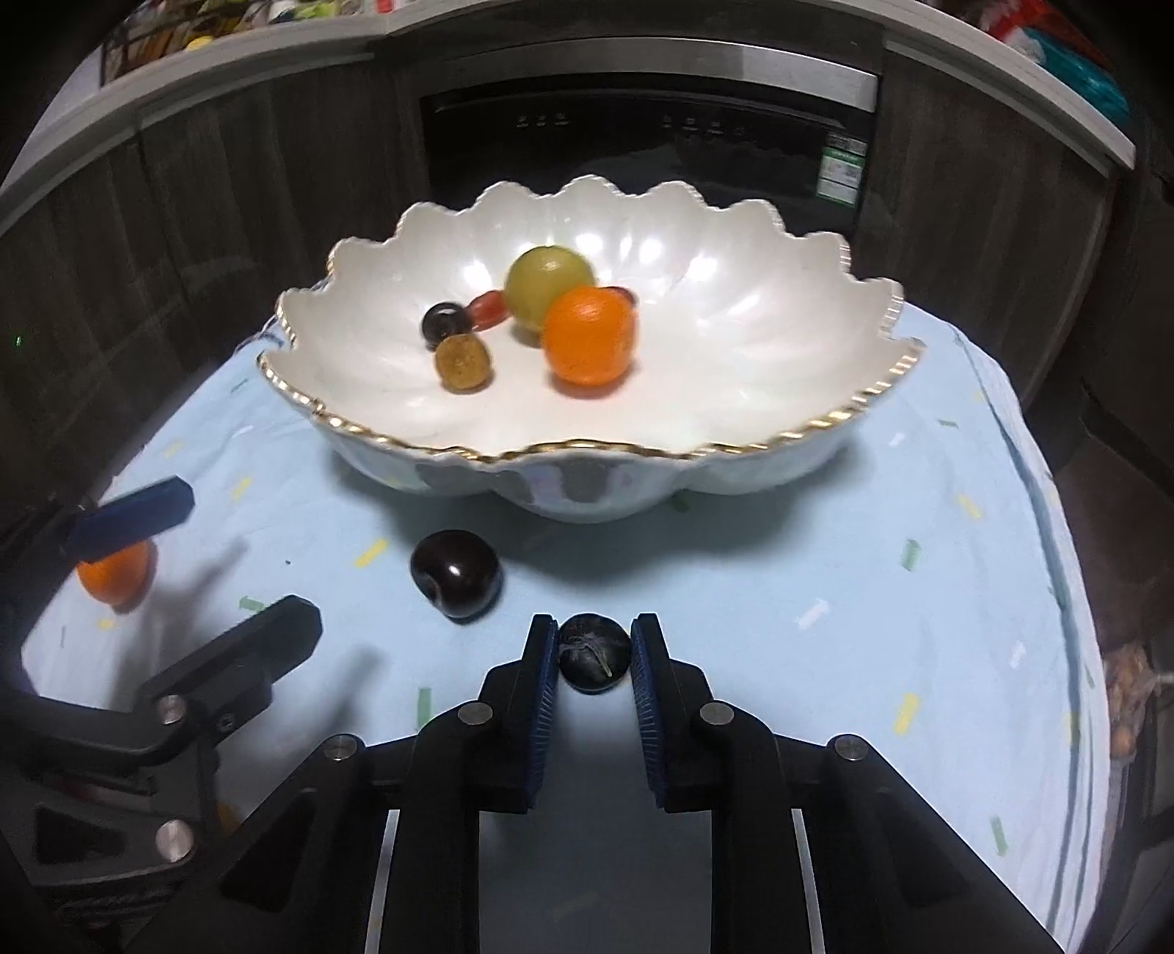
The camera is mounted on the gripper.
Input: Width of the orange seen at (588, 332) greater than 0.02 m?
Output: Yep
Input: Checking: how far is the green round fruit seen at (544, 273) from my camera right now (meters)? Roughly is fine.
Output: 0.19 m
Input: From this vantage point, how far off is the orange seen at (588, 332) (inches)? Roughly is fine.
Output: 7 in
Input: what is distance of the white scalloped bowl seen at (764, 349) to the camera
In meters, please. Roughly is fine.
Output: 0.21 m
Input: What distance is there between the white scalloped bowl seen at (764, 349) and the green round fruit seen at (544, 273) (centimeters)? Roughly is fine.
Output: 11 cm
